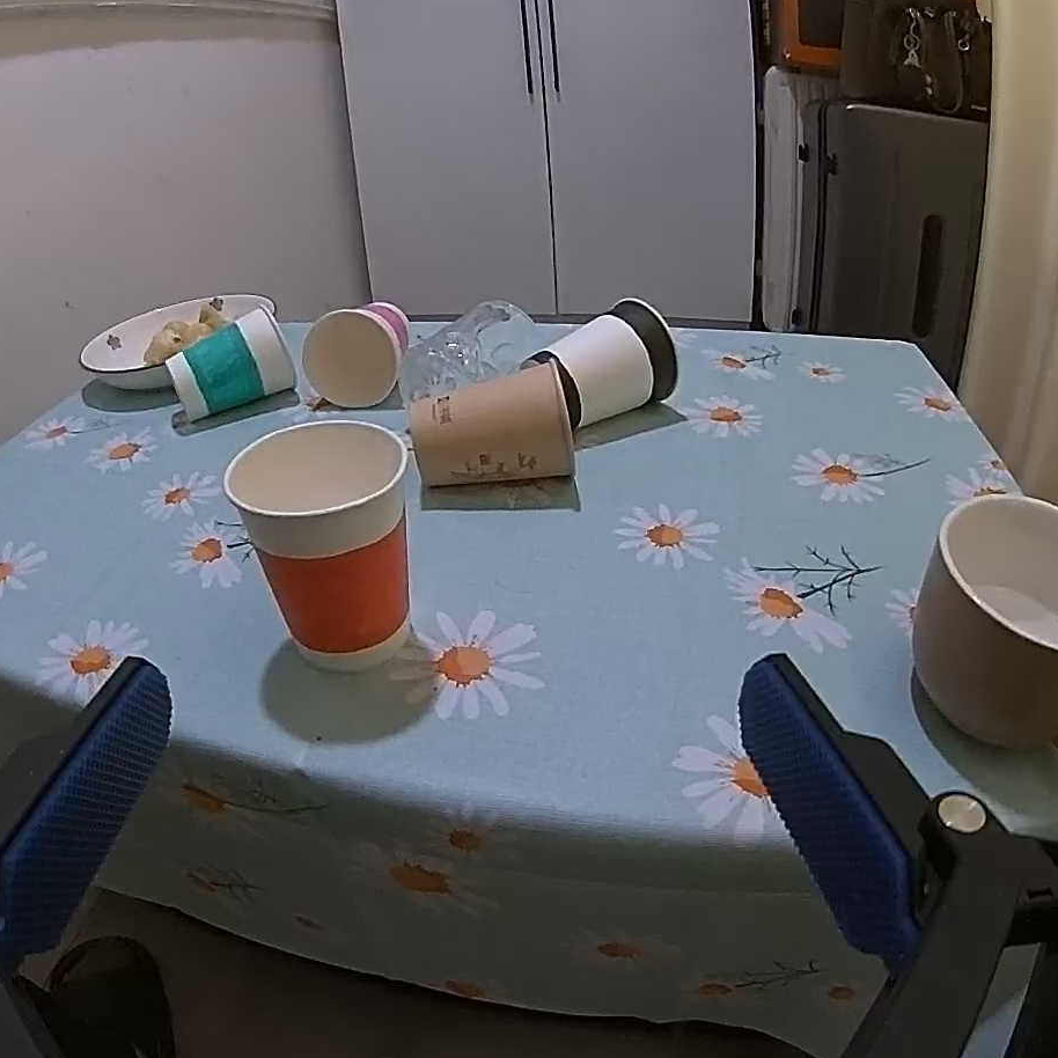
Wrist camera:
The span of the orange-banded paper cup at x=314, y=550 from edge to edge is 0.06 metres.
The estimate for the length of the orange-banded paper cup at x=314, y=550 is 0.11 metres.
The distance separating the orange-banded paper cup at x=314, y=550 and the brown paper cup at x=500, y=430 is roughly 0.16 metres.
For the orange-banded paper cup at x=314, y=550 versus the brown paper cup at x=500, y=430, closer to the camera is the orange-banded paper cup.
